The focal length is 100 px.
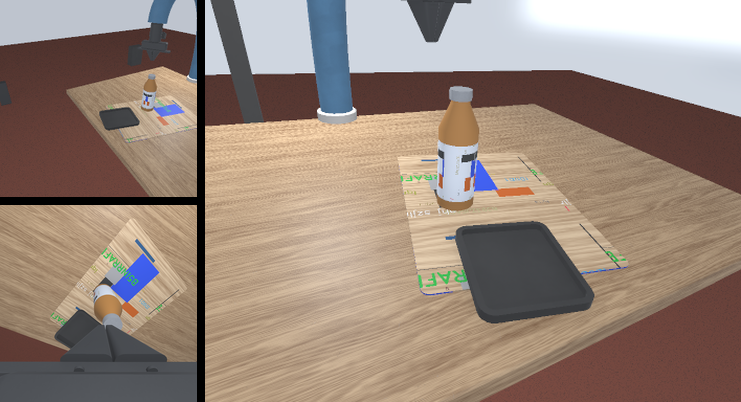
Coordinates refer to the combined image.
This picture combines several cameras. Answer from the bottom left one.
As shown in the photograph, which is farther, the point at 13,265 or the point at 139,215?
the point at 13,265

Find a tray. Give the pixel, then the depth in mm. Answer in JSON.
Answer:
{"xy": [76, 329], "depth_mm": 359}

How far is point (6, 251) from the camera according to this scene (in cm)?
26.0

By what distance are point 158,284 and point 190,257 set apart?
103mm

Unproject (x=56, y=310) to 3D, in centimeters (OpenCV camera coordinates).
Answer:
(-13.5, 2.5, 33.2)

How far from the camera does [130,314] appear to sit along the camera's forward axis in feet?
1.151

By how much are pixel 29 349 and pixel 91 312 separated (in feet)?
4.301

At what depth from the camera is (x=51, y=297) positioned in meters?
0.315

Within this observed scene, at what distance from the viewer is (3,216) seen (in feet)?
0.764

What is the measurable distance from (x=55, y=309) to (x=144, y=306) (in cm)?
28.4

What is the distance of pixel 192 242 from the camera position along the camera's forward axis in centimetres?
27.8

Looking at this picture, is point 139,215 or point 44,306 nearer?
point 139,215

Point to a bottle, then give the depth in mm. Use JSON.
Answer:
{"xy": [107, 306], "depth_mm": 182}

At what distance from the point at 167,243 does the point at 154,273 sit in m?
0.077

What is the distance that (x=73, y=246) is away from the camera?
0.871ft

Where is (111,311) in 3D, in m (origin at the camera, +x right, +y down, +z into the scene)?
(0.021, 0.014, 0.173)

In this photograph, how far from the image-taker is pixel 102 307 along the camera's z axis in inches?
7.30

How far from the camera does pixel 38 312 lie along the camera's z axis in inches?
13.08
